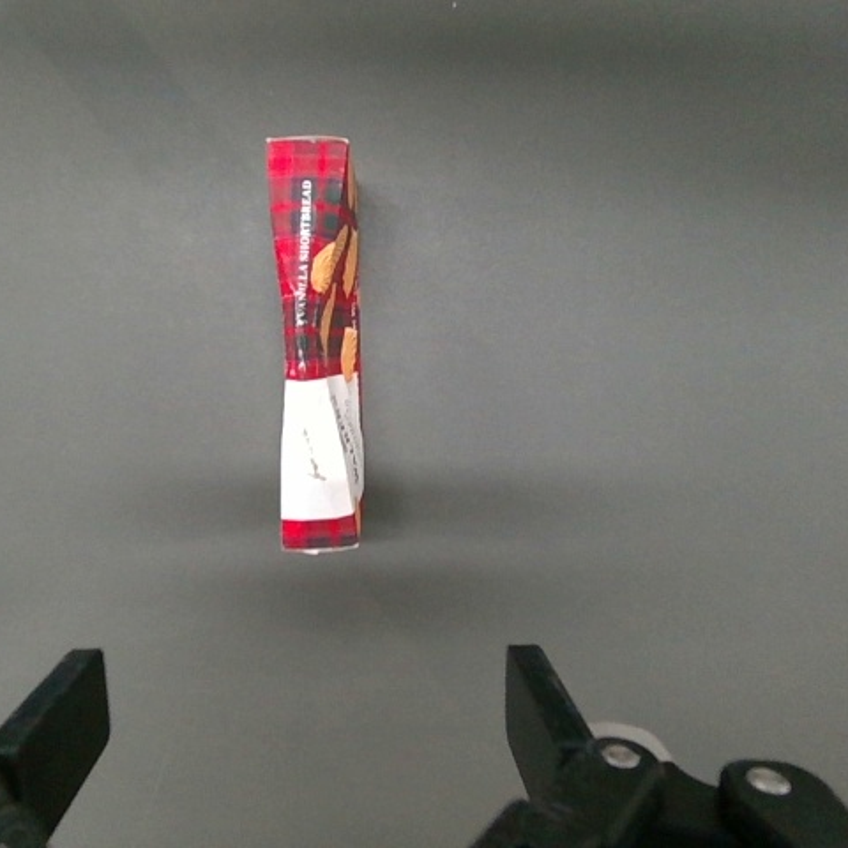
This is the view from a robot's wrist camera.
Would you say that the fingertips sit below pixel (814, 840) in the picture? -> no
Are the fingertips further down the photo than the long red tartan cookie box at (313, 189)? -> yes
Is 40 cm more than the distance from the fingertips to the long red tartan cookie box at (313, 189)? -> yes
